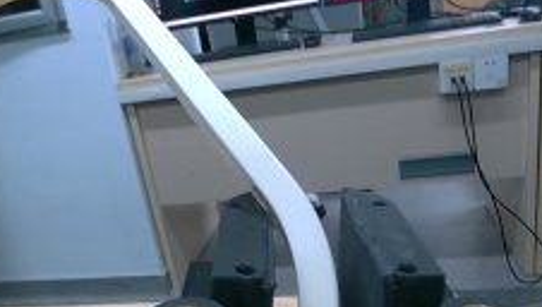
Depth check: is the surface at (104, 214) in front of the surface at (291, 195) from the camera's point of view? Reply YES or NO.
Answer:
NO.
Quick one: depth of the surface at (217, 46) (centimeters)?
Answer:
233 cm.
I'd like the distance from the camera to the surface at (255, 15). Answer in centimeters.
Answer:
185 cm.
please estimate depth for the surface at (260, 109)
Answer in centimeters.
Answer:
153 cm.
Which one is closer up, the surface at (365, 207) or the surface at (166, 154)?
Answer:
The surface at (365, 207).
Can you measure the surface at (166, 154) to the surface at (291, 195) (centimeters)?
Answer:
158 cm.
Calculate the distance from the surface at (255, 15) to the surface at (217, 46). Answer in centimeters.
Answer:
51 cm.
